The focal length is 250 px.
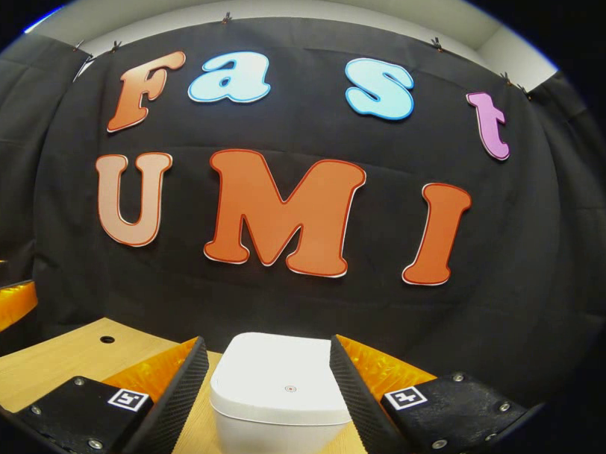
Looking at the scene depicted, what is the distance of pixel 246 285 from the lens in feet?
1.748

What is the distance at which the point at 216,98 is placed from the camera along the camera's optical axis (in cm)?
49.8

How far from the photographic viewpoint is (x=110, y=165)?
503 millimetres

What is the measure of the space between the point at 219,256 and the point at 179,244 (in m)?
0.114

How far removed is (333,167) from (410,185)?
18.4cm

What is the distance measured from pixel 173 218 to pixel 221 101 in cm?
36.3

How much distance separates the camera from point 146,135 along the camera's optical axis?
502mm

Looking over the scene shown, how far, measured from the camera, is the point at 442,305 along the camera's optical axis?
0.527 metres

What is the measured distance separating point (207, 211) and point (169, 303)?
0.317 meters

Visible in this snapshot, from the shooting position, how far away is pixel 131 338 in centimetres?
51.6

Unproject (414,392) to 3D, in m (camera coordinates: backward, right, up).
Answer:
(-0.065, 0.049, -0.073)

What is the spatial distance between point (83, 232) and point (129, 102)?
50.7 cm

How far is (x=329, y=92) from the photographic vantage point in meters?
0.496

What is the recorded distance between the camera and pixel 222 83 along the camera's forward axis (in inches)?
19.81

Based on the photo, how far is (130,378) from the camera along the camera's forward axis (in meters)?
0.068

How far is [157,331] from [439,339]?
2.761ft

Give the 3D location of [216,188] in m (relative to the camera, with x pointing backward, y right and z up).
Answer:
(-0.511, -0.195, 0.103)

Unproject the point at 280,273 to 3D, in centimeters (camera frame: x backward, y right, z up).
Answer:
(-52.7, -5.0, -12.0)
